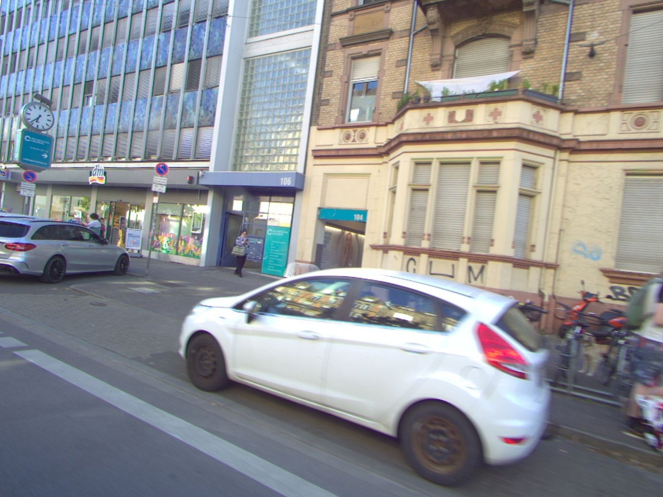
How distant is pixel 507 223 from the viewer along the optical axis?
988cm

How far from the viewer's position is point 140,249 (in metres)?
19.8

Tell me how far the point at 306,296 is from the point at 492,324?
208 centimetres

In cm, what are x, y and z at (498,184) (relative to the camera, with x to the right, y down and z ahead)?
(419, -154, 1021)

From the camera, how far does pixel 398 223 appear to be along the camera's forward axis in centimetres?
1141

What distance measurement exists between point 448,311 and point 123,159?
22.0m

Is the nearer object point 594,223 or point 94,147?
point 594,223

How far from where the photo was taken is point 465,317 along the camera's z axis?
314cm

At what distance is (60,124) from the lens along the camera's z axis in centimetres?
2461

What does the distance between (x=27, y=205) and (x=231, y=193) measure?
20416 millimetres

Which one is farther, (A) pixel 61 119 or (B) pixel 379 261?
(A) pixel 61 119

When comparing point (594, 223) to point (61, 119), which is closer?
point (594, 223)

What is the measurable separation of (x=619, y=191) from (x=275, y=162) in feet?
48.0

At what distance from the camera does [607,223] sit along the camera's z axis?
974 cm

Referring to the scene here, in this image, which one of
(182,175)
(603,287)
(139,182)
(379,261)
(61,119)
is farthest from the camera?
(61,119)

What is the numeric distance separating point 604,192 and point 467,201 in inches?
125

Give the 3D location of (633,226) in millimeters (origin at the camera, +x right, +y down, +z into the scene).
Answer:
(7218, -498, 9638)

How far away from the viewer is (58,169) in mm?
24272

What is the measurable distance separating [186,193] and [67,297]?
1125 cm

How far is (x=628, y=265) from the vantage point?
963 centimetres

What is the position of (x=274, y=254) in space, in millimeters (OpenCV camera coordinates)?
(-2245, 230, 16118)

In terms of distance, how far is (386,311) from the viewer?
4290mm

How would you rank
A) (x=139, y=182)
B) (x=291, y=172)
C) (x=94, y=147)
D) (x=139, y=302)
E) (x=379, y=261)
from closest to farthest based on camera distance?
1. (x=139, y=302)
2. (x=379, y=261)
3. (x=291, y=172)
4. (x=139, y=182)
5. (x=94, y=147)
